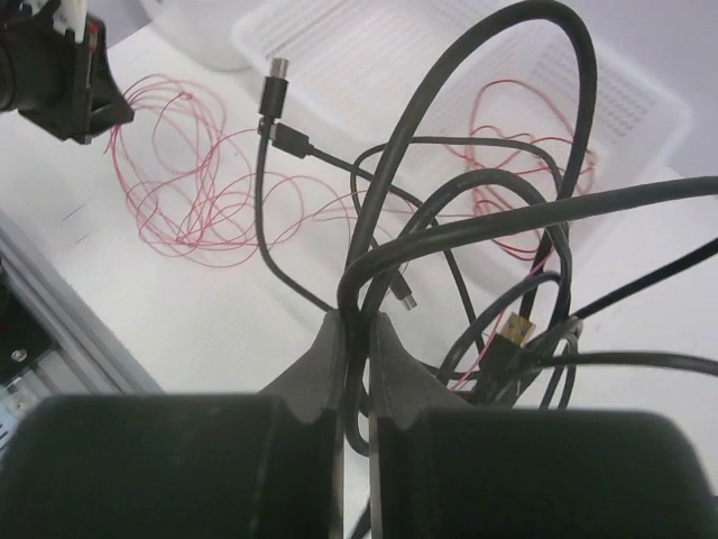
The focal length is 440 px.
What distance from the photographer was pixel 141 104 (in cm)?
63.9

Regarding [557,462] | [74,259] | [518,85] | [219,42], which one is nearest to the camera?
[557,462]

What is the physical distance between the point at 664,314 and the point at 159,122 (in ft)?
2.416

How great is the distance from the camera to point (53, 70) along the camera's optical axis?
319 millimetres

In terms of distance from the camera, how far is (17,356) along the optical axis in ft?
1.601

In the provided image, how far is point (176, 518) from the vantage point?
0.029 meters

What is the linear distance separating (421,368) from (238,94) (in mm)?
658

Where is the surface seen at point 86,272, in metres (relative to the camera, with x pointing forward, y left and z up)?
(0.541, 0.341, 0.004)

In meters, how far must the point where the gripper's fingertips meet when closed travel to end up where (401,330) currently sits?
0.390

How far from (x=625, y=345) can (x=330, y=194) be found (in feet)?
1.390

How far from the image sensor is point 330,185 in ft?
1.976

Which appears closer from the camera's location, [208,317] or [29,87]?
[29,87]

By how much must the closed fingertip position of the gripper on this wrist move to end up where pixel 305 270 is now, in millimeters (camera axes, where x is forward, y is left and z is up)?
(405, 68, 24)

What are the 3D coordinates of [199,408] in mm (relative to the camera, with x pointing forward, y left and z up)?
(34, 13, -10)

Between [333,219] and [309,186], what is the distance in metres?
0.061

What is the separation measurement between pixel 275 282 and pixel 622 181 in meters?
0.452

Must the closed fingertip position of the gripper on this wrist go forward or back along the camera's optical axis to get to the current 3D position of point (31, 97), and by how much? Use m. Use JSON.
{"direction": "forward", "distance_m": 0.167}

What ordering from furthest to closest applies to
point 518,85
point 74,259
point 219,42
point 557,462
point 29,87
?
point 518,85 > point 219,42 > point 74,259 > point 29,87 > point 557,462

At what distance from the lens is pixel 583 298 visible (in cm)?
56.1

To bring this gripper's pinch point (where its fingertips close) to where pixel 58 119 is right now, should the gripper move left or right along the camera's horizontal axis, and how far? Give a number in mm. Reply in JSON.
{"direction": "left", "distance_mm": 241}

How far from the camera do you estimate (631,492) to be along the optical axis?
0.030 meters

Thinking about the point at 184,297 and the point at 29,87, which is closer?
the point at 29,87

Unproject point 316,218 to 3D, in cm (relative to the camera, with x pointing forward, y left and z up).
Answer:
(58.3, 5.8, 7.5)

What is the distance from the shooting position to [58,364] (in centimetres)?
49.8

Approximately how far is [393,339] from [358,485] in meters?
0.408

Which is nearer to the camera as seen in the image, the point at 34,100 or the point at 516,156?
the point at 34,100

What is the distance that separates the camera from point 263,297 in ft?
1.770
